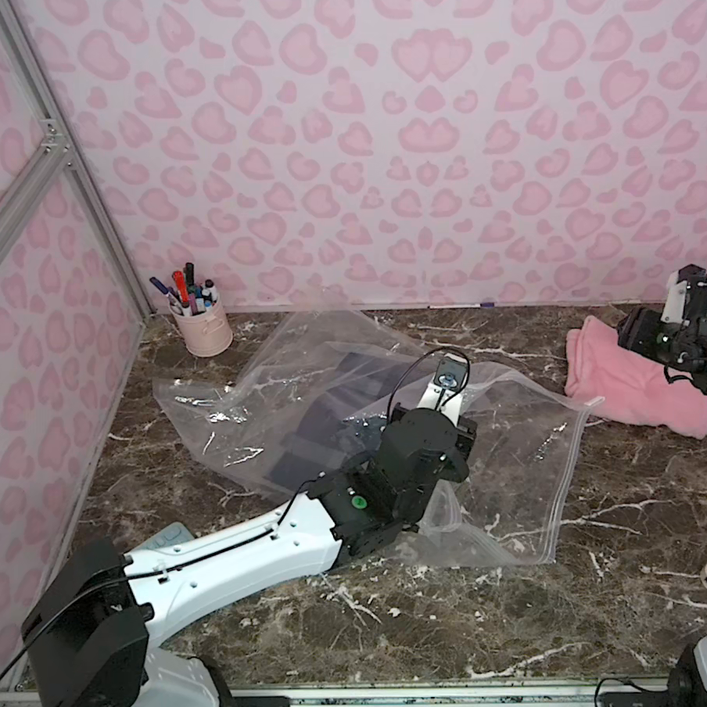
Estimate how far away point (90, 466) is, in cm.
105.8
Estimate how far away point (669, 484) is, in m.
0.972
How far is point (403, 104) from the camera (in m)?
0.954
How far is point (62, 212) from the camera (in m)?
0.992
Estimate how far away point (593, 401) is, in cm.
89.2
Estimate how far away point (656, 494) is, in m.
0.966
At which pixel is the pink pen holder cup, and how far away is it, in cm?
(210, 331), 110.4 cm
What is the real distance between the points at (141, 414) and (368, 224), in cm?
55.2
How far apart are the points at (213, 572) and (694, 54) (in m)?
0.970
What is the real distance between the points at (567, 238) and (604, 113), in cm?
25.3
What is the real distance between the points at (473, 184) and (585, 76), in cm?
24.7
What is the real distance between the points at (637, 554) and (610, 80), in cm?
74.0
